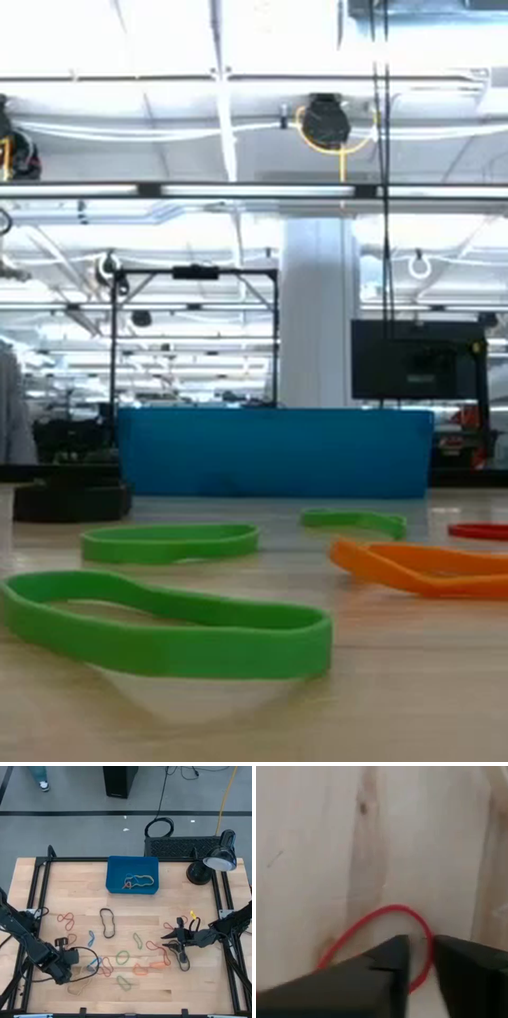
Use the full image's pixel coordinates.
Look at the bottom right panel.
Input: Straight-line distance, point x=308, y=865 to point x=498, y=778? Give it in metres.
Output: Straight line: 0.072 metres.
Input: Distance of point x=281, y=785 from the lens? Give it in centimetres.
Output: Roughly 10.6 centimetres from the viewpoint.
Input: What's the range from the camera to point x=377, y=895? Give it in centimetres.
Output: Point x=377, y=895 sits about 10.8 centimetres away.
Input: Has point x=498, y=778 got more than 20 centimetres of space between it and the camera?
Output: no
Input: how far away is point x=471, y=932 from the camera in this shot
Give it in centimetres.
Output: The camera is 10.7 centimetres from point x=471, y=932.
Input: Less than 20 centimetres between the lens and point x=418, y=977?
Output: yes
